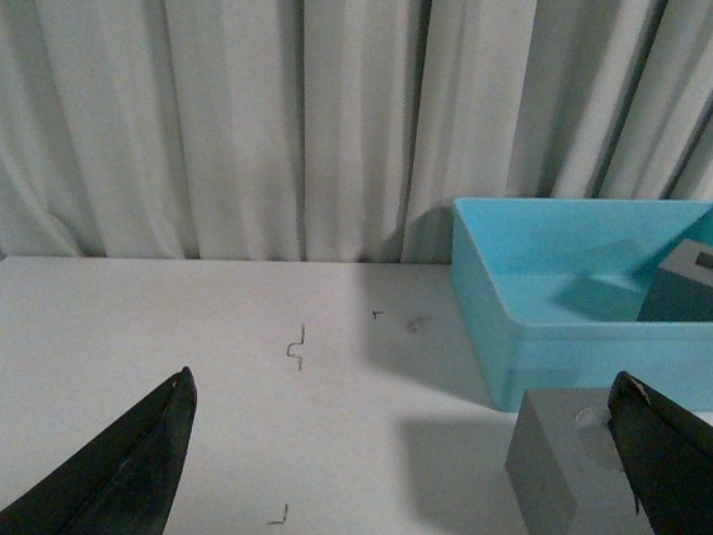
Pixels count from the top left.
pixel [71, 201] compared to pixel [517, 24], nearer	Pixel [517, 24].
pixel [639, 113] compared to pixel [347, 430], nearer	Pixel [347, 430].
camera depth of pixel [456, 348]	20.0 in.
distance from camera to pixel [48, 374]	18.3 in.
